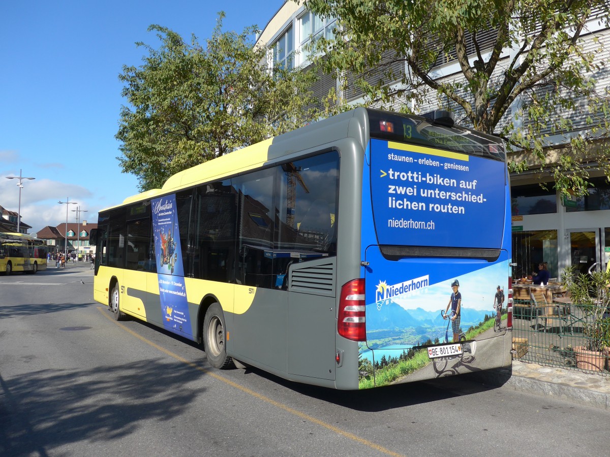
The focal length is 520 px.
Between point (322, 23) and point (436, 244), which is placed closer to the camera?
point (436, 244)

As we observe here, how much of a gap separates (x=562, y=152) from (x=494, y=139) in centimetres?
776

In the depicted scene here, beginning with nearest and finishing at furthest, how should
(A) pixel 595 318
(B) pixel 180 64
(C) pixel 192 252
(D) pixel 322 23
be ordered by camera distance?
(A) pixel 595 318 → (C) pixel 192 252 → (B) pixel 180 64 → (D) pixel 322 23

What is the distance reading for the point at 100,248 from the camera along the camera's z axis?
1396cm

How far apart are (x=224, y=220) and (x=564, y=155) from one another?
6.65 m

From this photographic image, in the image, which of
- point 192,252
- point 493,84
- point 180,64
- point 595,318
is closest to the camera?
point 595,318

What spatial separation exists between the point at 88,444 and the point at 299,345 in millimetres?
2203

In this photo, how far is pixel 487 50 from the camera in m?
15.6

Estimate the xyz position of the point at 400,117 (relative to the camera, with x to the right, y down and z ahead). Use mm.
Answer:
(1030, -1200, 5582)

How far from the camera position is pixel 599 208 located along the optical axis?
1524 cm

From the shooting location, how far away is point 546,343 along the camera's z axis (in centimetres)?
747

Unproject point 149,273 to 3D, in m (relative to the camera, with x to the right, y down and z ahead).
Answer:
(-3.11, 0.91, 10.33)

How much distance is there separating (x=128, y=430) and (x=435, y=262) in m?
3.56

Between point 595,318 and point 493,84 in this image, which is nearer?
point 595,318

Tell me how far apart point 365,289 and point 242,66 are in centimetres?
1407

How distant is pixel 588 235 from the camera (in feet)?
50.8

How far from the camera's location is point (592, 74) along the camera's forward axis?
13273mm

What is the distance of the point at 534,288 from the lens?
1272 cm

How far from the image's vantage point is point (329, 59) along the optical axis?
34.7 ft

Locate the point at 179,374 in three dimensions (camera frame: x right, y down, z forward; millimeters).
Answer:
(-1747, 2045, 7203)

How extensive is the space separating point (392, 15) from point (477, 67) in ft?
6.85

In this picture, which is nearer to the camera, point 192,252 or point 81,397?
point 81,397

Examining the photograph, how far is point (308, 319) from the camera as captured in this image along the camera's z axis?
5465 mm
